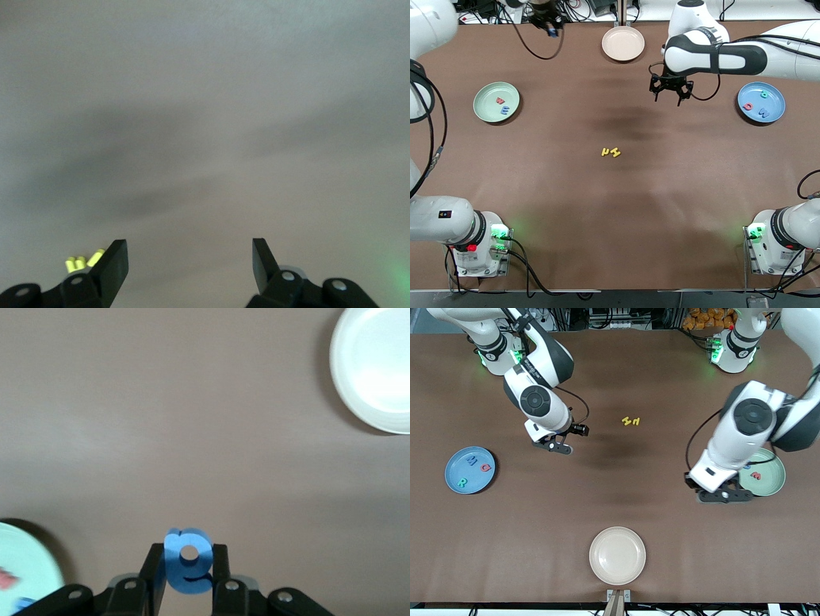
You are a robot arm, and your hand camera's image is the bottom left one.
<question>In this image, which is closer: the blue letter at (188, 561) or the cream plate at (396, 353)?</question>
<answer>blue letter</answer>
<question>how far away is point (400, 321) from the camera in this shot
Use cm. A rough figure will do.</question>
<answer>39</answer>
<question>Work out how far point (227, 567) is from the camera's viewpoint. Use cm. A rough figure will do.</question>
<answer>14</answer>
<question>Is point (215, 550) at a shallower depth than point (378, 534)? (Y/N)</question>
<answer>Y</answer>
<question>From the camera, how far is point (235, 325), in cm? A rough figure will do.</question>
<answer>41</answer>
<question>How far from the camera would you say point (369, 543) is, in cm? A rough figure will do.</question>
<answer>42</answer>
<question>How long would a straight line from point (378, 534) to the blue letter at (188, 561) be, in cm? A rough figure will do.</question>
<answer>36</answer>
